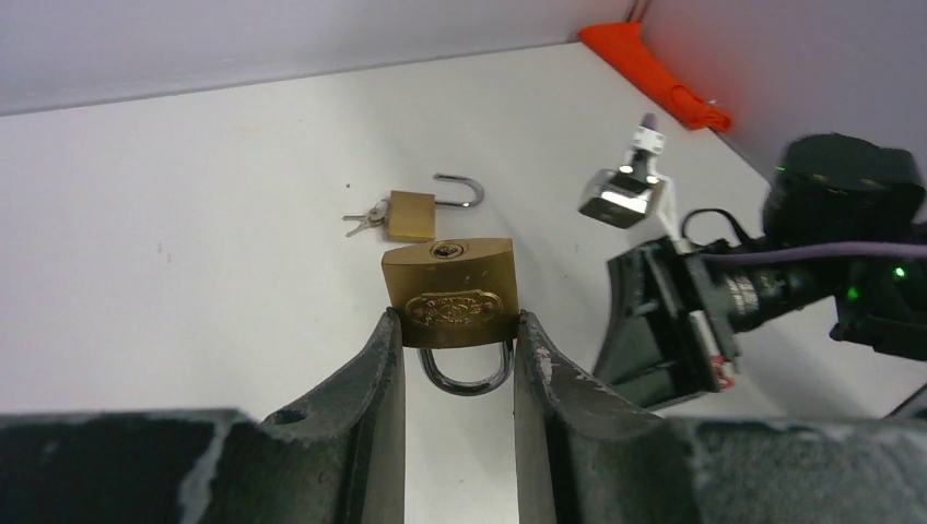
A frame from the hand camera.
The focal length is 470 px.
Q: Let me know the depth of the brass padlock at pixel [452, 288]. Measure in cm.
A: 13.1
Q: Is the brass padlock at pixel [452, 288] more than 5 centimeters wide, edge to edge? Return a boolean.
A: False
